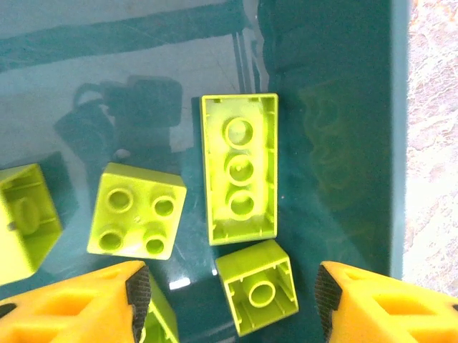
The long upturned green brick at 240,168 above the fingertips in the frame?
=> yes
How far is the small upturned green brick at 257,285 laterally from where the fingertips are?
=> 0.4 in right
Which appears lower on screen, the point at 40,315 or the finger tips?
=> the point at 40,315
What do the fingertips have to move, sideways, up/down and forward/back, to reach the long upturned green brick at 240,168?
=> 0.1 in right, 0.7 in up and 1.7 in forward
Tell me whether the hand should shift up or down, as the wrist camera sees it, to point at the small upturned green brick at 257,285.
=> down
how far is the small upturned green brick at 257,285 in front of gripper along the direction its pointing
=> 0.9 in
